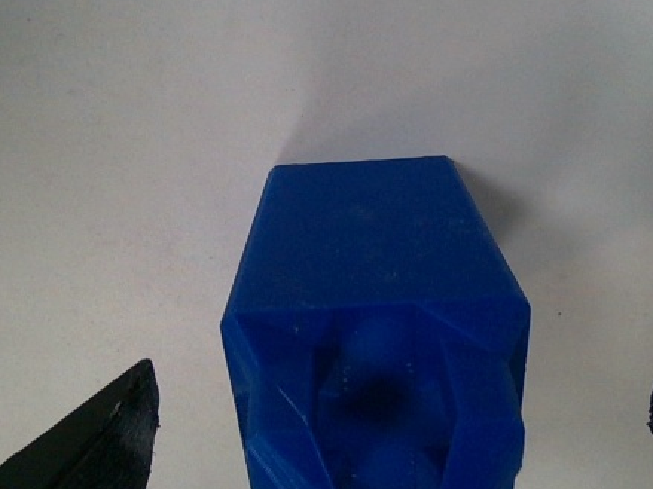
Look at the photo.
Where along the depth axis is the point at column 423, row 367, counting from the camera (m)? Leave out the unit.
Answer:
0.089
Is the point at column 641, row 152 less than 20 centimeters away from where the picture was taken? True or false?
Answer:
True.
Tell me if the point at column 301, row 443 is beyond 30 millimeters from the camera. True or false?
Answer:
True.
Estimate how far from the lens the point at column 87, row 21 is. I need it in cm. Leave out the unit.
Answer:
12.9
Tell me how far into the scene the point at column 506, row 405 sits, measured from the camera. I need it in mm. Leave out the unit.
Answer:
75
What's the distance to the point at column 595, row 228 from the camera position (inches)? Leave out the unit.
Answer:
5.9
